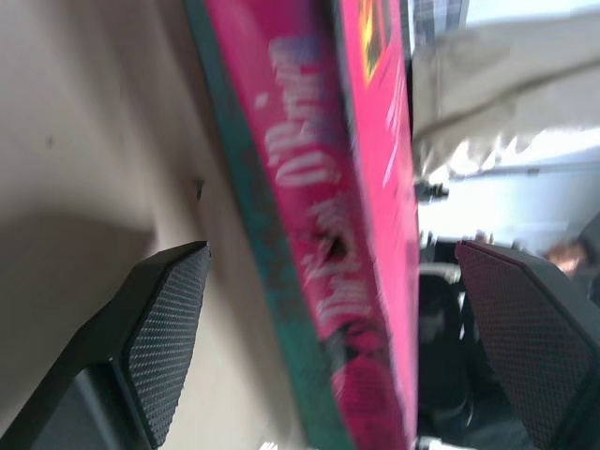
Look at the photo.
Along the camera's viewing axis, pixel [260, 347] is 16.2 centimeters out.
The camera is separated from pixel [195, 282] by 8.8 centimeters.
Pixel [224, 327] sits 13.3 centimeters from the camera.
